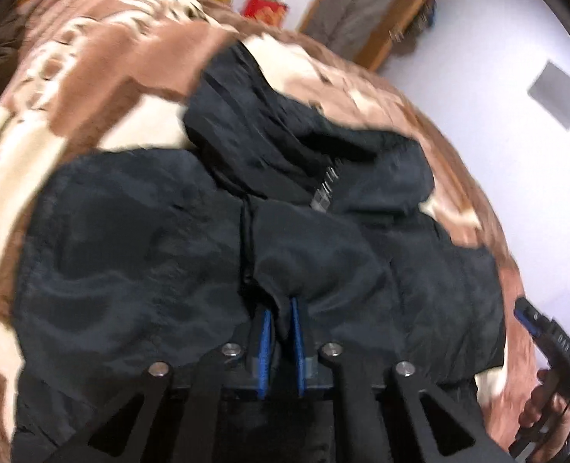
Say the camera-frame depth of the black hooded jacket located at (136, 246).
Close to 123mm.
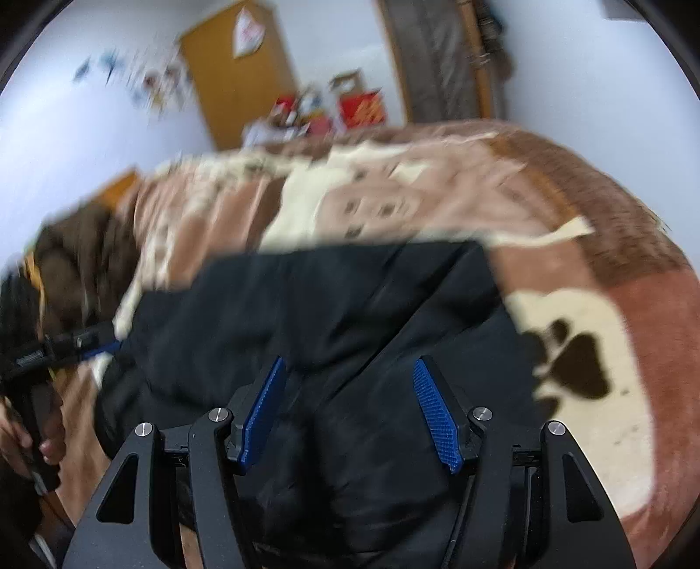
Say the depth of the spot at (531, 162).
Close to 492mm.
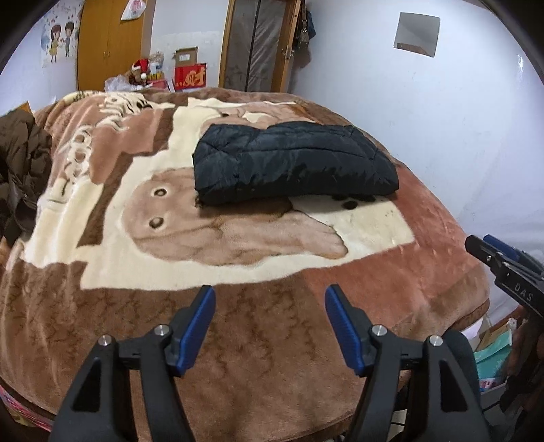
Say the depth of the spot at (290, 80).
Close to 2411mm.
